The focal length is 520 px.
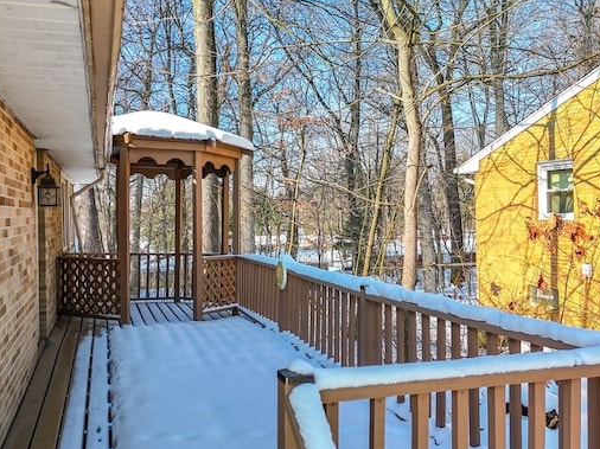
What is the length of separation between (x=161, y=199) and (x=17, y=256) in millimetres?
16878

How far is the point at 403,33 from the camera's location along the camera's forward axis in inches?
328

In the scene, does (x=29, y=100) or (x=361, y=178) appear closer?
(x=29, y=100)

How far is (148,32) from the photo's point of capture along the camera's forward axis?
17.7m

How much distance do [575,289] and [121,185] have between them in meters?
7.86

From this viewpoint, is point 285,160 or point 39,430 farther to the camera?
point 285,160

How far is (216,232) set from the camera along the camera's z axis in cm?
1305

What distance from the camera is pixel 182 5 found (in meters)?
17.9

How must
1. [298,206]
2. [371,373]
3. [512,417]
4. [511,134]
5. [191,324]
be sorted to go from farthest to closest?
1. [298,206]
2. [511,134]
3. [191,324]
4. [512,417]
5. [371,373]

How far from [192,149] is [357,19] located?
389cm

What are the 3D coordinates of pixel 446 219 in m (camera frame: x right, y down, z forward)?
(4.98, -0.16, 17.66)

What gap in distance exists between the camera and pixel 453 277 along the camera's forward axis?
1521 centimetres

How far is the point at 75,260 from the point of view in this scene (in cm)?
803

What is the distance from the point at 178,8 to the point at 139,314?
42.0ft

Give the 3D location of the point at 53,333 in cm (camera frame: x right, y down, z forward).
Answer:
(-323, 143, 689)

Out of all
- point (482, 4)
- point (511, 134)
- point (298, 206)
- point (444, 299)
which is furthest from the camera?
point (298, 206)

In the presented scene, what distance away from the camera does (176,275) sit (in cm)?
1015

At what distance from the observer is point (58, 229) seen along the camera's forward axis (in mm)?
8520

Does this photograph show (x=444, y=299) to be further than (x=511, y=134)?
No

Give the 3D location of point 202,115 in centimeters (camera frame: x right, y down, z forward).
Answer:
(-221, -247, 1193)

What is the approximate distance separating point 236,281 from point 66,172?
3582 millimetres

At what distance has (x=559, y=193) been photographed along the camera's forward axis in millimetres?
9744

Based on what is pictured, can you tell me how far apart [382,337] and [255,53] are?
12.8 m
